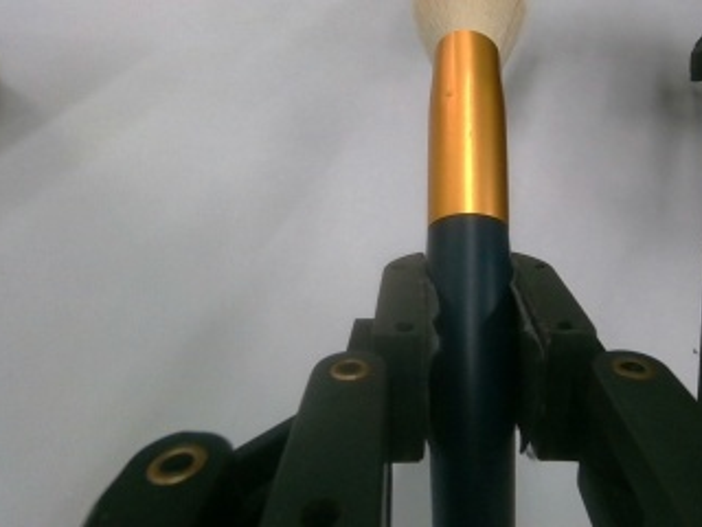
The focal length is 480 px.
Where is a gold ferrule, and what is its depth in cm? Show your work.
Location: (466, 108)
Edge pixels: (431, 127), (503, 125)
Span in pixels = sqrt((503 - 431)^2 + (127 - 125)^2) = 72 px
True span: about 1.4 cm
Depth = focal length * true span / span in pixels = 480 * 1.4 / 72 = 9.3 cm
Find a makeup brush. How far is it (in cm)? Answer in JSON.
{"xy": [468, 27], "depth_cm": 9.7}
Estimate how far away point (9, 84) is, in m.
0.20
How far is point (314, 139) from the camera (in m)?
0.22
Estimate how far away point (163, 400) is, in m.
0.14
